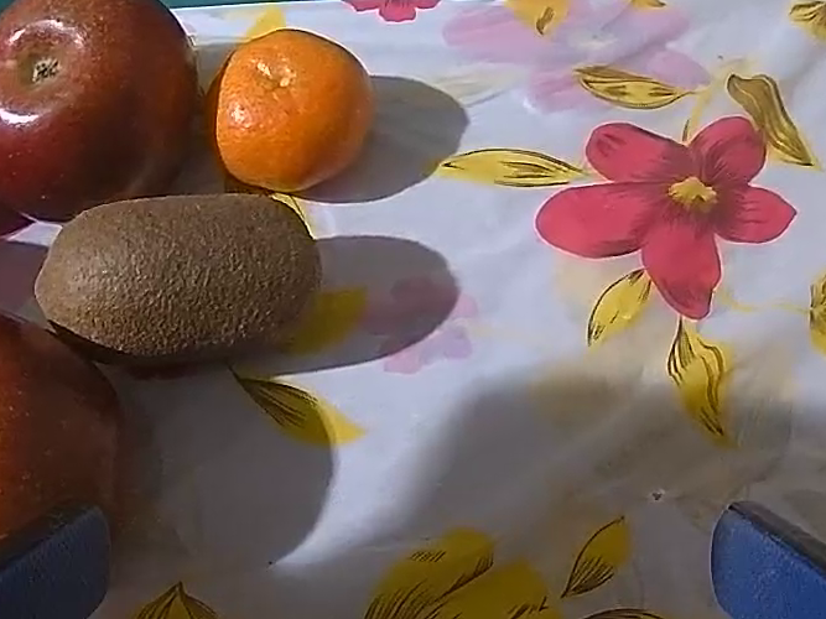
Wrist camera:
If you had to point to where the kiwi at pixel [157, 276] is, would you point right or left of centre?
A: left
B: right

A

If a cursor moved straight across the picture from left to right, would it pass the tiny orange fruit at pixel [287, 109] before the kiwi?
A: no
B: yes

A

